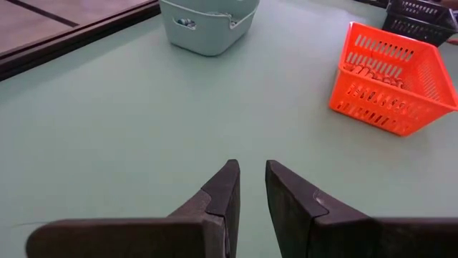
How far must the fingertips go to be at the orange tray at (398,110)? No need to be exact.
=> 8 inches
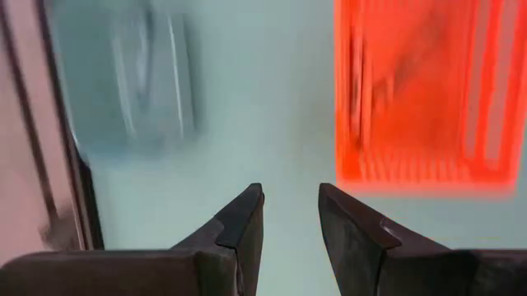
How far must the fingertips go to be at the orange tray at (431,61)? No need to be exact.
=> 8 inches
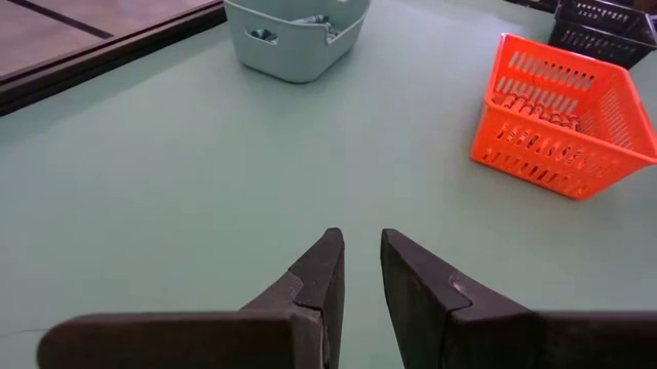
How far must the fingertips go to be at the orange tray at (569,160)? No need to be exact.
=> 8 inches
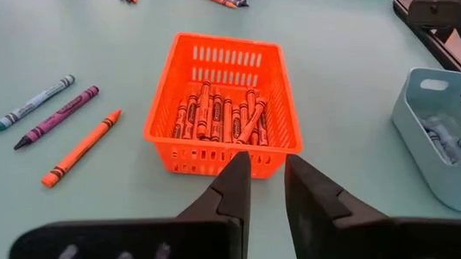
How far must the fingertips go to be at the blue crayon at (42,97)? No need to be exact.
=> 10 inches
